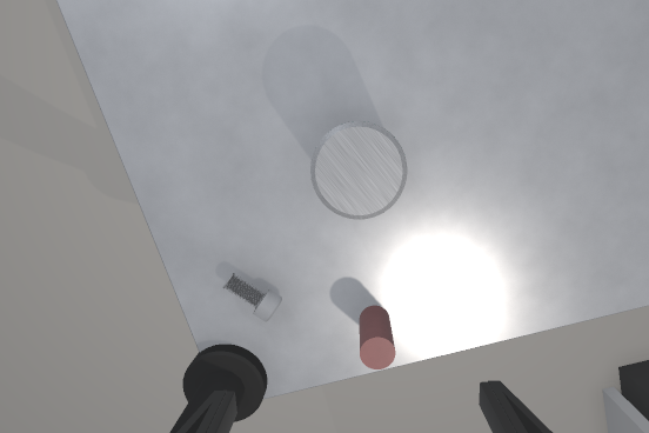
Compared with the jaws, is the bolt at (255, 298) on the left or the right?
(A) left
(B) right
A
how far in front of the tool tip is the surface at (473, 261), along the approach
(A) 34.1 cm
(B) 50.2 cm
A
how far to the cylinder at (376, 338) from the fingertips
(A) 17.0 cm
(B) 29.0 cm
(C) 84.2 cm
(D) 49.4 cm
B
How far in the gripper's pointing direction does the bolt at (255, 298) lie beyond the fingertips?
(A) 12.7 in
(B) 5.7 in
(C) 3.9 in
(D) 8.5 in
A
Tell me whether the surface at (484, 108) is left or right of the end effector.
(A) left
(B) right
B
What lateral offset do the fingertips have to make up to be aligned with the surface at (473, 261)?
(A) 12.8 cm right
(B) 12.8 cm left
A
